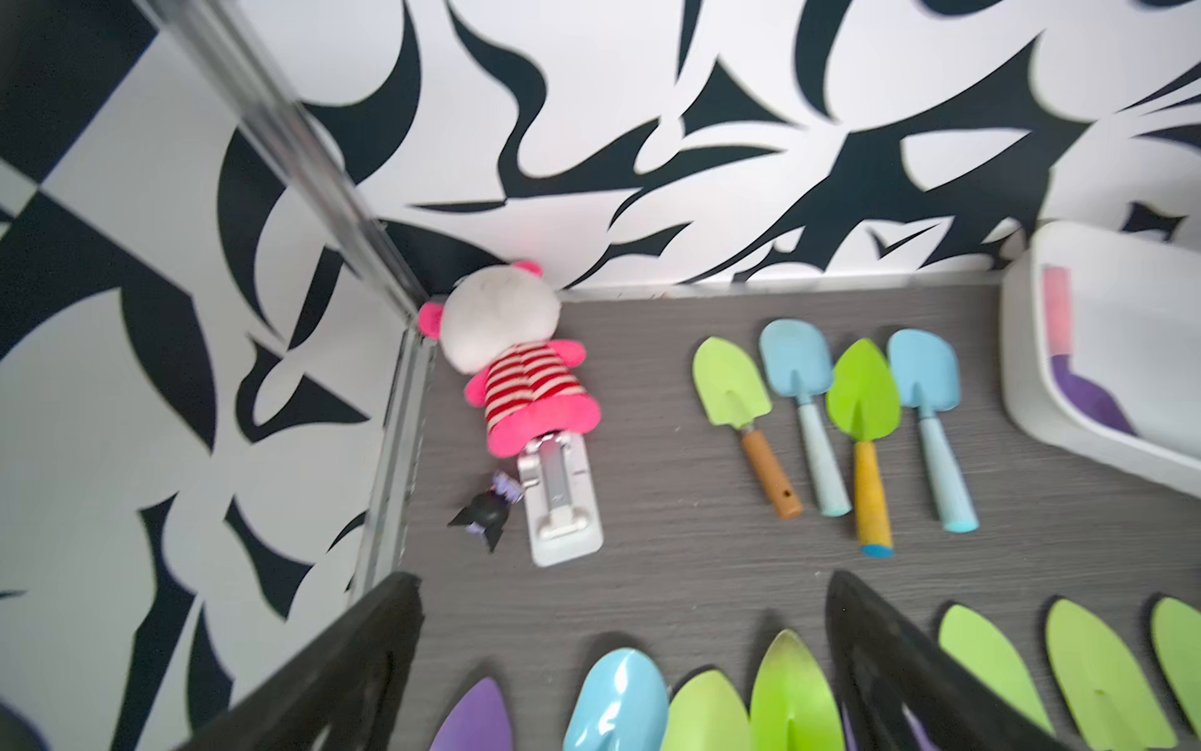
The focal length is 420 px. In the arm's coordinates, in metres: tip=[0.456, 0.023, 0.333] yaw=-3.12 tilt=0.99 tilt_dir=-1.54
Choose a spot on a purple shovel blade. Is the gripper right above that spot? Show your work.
Purple shovel blade: pixel (477, 728)
Where the gripper would land: (622, 613)
Gap right in the image ≈ -0.117 m
Gap up in the image ≈ -0.073 m
Image right, in the arm's axes = (cos(yaw), sin(yaw)) = (cos(-3.12), sin(-3.12)) = (-1.000, -0.022)
Image up, in the arm's axes = (-sin(yaw), cos(yaw)) = (0.022, -1.000)
Move = gap right × image right + gap up × image up = -0.117 × (-1.000, -0.022) + (-0.073) × (0.022, -1.000) = (0.115, 0.076) m
Target = tip + move = (0.456, 0.023) + (0.115, 0.076) = (0.571, 0.099) m
Distance to move = √(0.115² + 0.076²) = 0.138 m
Lined up (within 0.02 m)? 0.138 ≥ 0.02, so no
